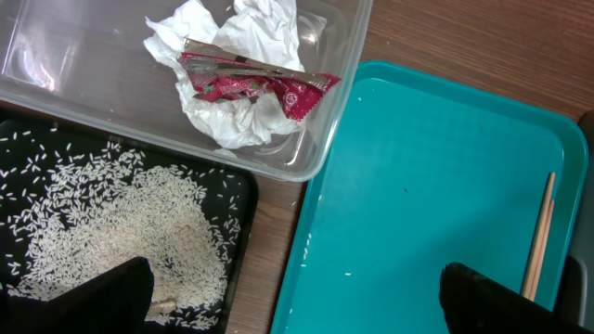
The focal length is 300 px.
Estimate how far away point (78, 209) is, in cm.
29.3
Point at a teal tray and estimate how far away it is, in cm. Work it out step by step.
Pixel: (425, 189)
Endpoints: (307, 192), (564, 258)
Apparent size = sqrt((564 - 307)^2 + (258 - 192)^2) = 265 px
Actual size ≈ 30.3 cm
Distance = focal length * actual size / apparent size = 300 * 30.3 / 265 = 34.3 cm
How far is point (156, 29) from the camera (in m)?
0.26
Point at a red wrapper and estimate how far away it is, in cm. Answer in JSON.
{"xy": [227, 79], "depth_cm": 25.7}
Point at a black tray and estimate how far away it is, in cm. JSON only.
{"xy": [87, 138], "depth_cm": 29.4}
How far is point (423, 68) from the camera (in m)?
0.34
